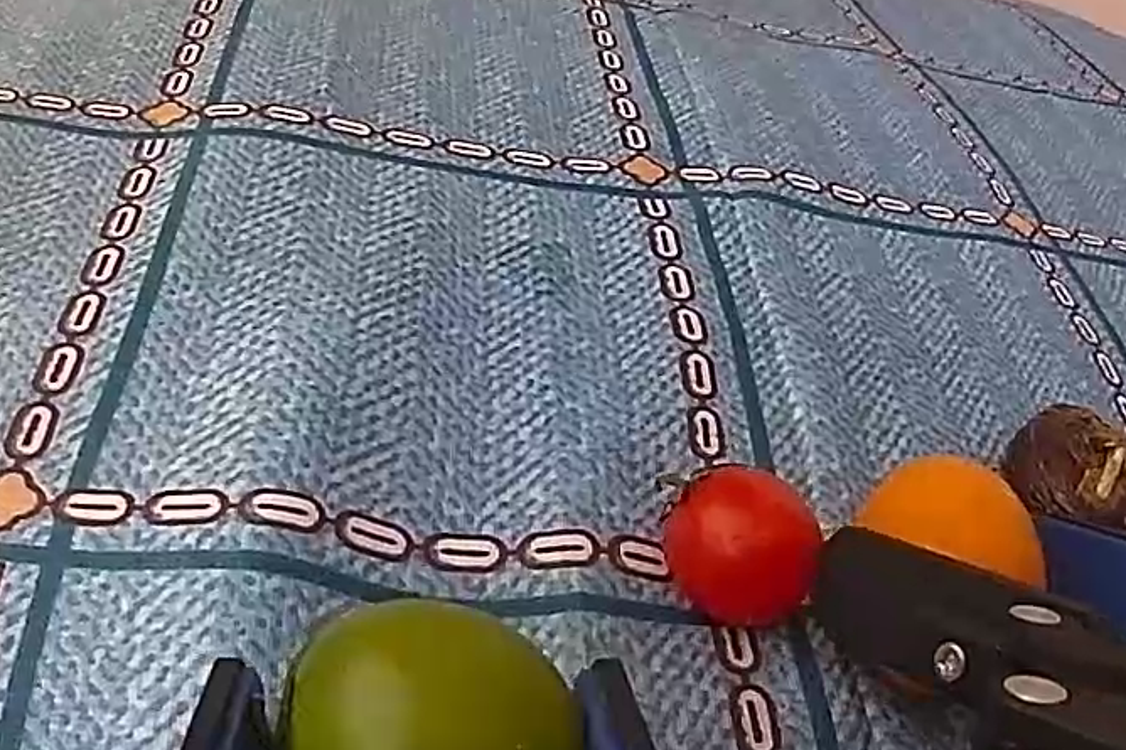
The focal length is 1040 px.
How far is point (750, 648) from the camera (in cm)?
16.7
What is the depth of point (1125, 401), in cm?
22.6
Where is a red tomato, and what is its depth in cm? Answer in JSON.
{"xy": [744, 540], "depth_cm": 15.9}
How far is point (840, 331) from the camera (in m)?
0.230
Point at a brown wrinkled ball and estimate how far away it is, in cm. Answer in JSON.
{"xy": [1072, 464], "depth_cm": 17.8}
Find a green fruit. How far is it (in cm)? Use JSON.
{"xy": [425, 730], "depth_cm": 10.3}
